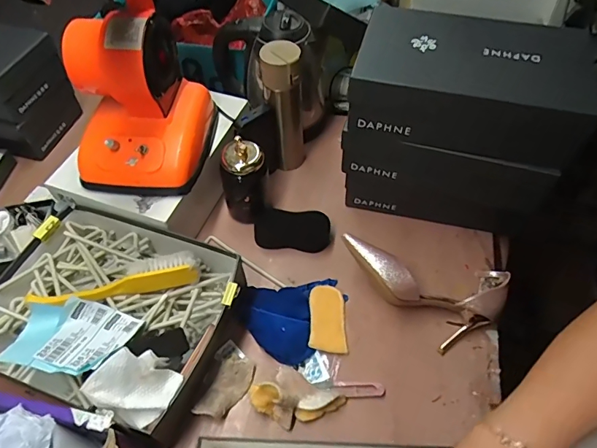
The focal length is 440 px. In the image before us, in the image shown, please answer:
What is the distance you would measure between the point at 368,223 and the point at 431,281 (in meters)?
0.14

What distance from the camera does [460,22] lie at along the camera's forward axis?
0.64 metres

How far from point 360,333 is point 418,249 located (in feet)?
0.59

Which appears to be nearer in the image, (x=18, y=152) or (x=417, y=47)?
(x=417, y=47)

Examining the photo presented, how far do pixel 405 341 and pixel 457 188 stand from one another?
240mm

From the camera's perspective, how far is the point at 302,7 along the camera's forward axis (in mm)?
947

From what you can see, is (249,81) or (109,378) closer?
(109,378)

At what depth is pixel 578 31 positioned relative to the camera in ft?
2.06

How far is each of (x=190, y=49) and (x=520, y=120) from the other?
60.9cm

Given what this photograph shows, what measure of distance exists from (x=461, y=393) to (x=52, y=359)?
0.54 meters

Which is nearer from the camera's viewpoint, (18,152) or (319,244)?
(319,244)

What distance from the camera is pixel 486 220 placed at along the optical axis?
0.73 meters

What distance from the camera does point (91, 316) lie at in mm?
601

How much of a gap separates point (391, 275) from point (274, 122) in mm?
318

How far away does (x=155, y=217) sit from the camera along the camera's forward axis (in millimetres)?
661

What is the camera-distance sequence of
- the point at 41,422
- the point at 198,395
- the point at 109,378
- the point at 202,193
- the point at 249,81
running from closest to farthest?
the point at 41,422 < the point at 109,378 < the point at 198,395 < the point at 202,193 < the point at 249,81

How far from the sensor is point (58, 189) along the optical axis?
69.7 cm

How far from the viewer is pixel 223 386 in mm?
601

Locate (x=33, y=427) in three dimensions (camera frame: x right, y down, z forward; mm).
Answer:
(-258, 199, 431)

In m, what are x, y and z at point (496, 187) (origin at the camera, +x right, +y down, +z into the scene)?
(0.287, -0.053, 0.640)

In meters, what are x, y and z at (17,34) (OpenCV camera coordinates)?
(-0.538, -0.362, 0.846)

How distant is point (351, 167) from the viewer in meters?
0.70

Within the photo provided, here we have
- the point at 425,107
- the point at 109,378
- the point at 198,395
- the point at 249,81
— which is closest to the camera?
the point at 109,378
